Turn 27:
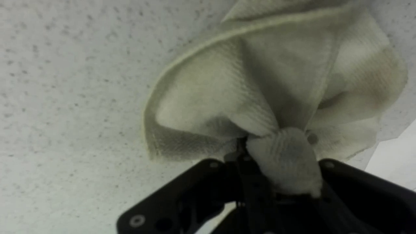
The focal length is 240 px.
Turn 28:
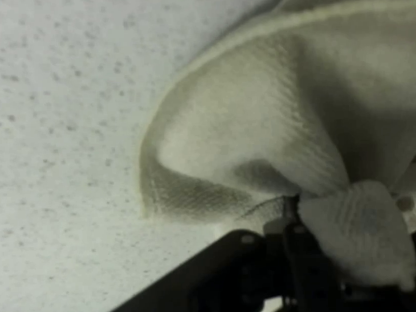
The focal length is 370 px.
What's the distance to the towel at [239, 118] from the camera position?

129 millimeters from the camera.

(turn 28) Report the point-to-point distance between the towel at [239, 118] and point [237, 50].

Just about 23 millimeters.

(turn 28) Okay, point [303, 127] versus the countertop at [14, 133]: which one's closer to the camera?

The closer one is point [303, 127].

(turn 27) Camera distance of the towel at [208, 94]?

Looks like 127 millimeters.

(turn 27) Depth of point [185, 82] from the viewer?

It's roughly 125 millimeters from the lens.

